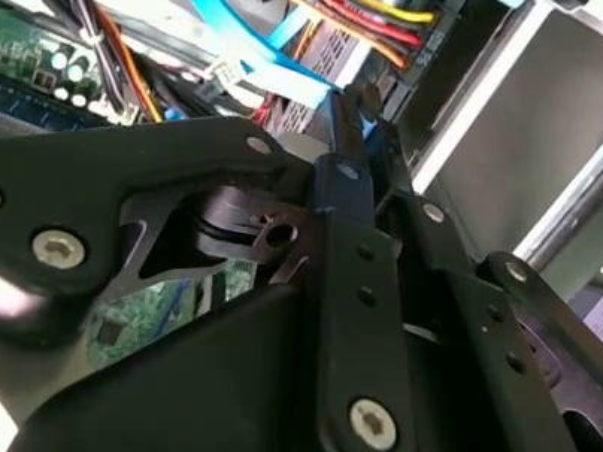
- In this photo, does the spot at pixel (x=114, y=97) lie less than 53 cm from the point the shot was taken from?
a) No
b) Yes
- b
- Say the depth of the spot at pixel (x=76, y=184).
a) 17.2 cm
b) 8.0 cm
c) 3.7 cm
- b
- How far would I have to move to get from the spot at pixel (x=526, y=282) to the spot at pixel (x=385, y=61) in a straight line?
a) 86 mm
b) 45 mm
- a
